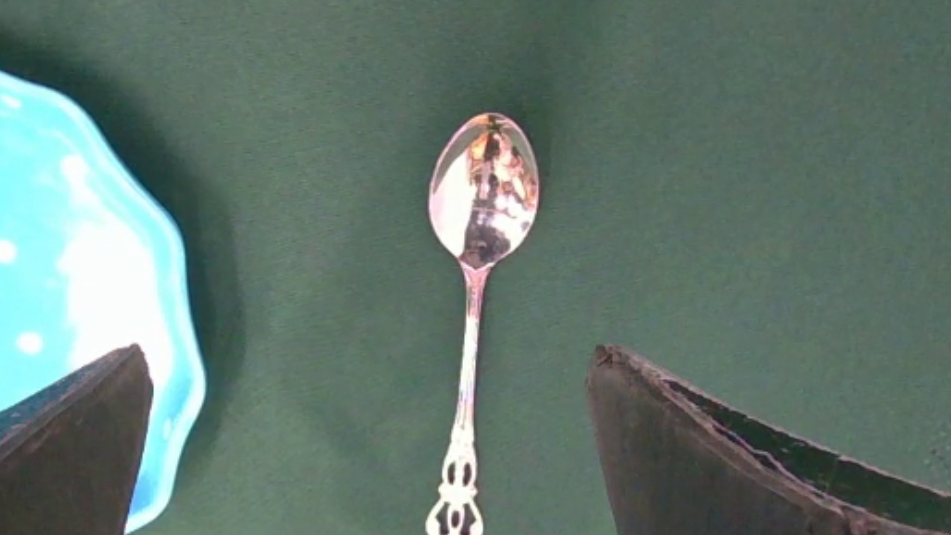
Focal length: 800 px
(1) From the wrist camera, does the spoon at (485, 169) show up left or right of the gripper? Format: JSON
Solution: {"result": "right"}
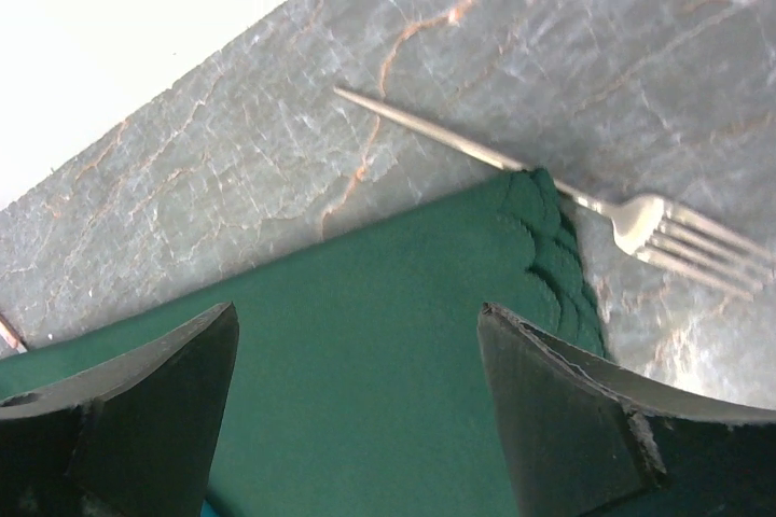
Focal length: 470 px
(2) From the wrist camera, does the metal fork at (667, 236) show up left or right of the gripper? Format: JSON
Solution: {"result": "right"}
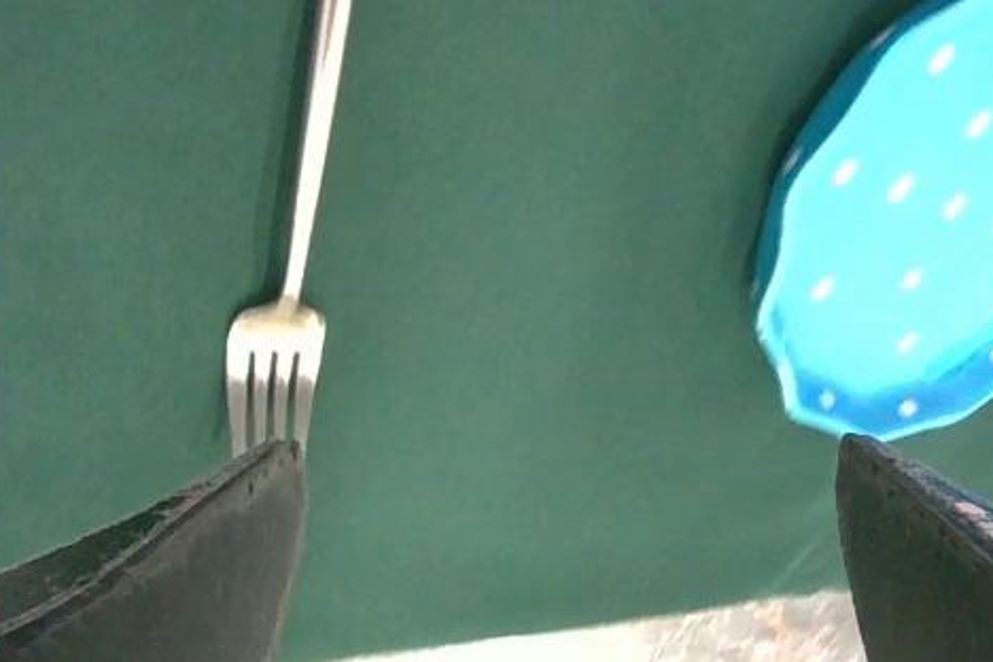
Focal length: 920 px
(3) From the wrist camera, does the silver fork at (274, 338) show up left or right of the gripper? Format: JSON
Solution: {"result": "left"}
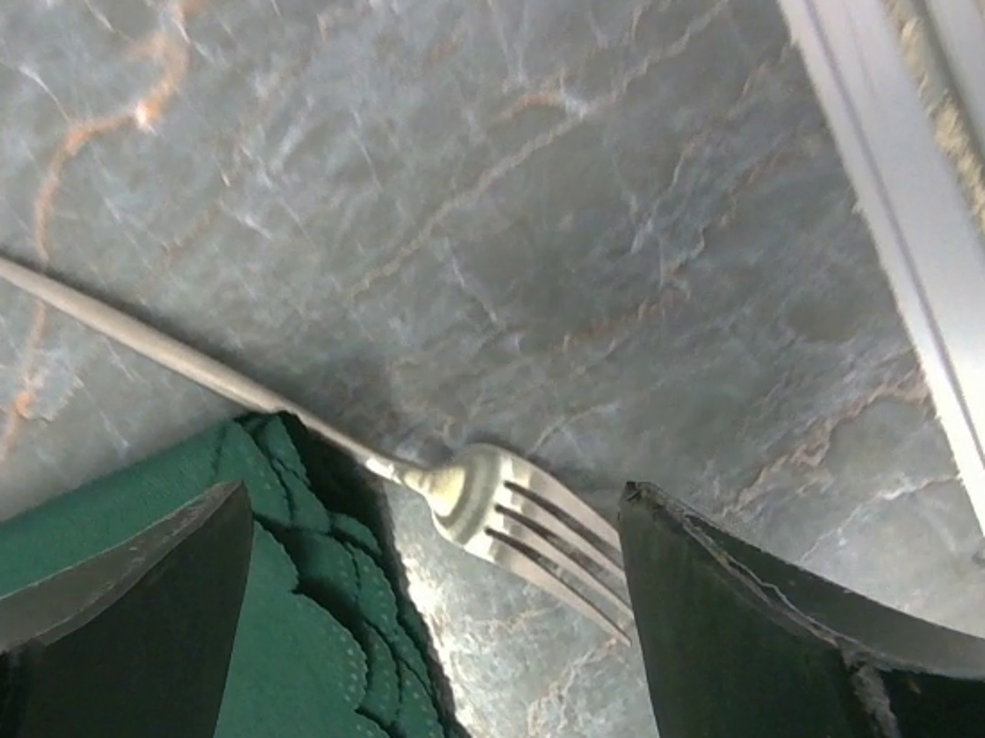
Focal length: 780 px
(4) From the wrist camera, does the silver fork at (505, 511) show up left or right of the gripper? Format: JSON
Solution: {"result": "right"}
